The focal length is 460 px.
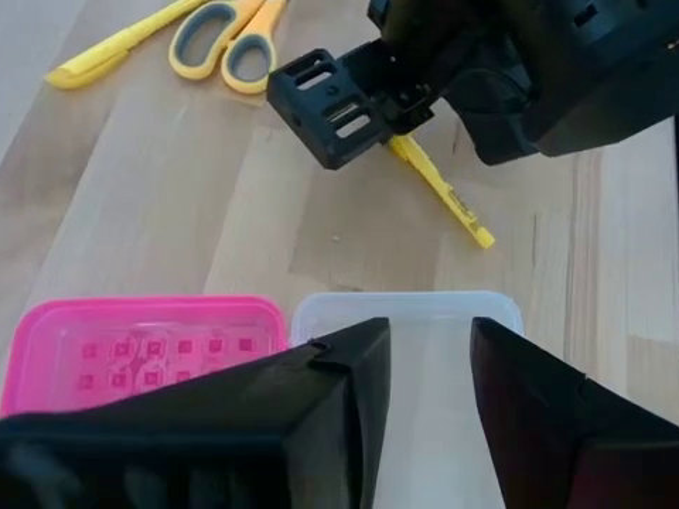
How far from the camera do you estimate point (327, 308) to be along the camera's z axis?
285mm

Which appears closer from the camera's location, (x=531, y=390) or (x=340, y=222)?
(x=531, y=390)

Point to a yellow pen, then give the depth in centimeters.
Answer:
(444, 195), 31.6 centimeters

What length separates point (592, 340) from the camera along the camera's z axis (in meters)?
0.30

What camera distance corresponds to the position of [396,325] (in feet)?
0.94

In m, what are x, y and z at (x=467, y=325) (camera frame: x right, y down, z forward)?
(0.083, 0.046, 0.290)

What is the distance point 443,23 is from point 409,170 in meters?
0.13

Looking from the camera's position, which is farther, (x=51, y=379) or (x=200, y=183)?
(x=200, y=183)

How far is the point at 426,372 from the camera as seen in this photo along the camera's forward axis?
277 mm

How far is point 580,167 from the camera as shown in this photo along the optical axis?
342 mm

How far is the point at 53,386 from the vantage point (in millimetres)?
255

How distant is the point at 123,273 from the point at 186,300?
0.176ft

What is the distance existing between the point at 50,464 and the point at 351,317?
9.85 inches

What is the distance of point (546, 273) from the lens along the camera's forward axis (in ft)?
1.02

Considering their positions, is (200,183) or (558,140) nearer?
(558,140)

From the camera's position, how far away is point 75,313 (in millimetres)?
251

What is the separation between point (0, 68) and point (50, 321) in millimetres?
189

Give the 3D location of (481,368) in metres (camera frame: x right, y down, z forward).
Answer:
(0.029, 0.023, 0.091)
